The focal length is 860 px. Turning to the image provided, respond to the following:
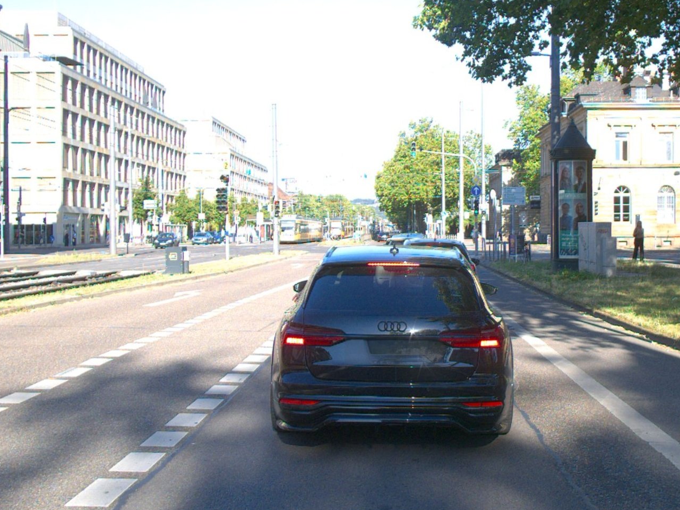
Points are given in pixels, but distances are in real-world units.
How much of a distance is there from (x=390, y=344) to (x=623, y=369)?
5.05 meters

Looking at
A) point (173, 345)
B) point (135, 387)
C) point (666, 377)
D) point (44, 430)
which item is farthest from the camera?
point (173, 345)

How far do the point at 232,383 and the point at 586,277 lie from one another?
1827cm

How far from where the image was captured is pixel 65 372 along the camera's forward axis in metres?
9.65

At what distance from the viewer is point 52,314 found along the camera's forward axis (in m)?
16.1

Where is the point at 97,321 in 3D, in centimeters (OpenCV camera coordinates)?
(-411, 107, 1498)

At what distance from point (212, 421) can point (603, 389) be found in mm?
3961

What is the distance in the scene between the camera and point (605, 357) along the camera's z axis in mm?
10825

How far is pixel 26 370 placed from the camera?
381 inches

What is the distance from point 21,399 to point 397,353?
13.4 feet

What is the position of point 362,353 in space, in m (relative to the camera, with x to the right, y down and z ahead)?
(0.15, 0.61, 5.63)

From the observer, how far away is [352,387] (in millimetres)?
5937

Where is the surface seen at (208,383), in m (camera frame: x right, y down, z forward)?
(-1.36, 1.28, 9.08)

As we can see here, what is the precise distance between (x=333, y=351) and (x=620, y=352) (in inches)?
261

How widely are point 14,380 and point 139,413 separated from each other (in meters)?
2.09

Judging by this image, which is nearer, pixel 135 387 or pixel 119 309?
pixel 135 387

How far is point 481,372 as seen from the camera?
5889mm

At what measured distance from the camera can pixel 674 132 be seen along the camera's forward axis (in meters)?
63.0

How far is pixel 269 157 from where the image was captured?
51.6 m

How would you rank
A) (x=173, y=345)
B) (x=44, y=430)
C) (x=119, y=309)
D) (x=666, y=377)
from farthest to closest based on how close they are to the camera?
(x=119, y=309)
(x=173, y=345)
(x=666, y=377)
(x=44, y=430)

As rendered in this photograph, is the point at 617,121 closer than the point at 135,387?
No

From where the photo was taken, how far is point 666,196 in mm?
63380

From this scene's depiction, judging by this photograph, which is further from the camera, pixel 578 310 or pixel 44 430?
pixel 578 310
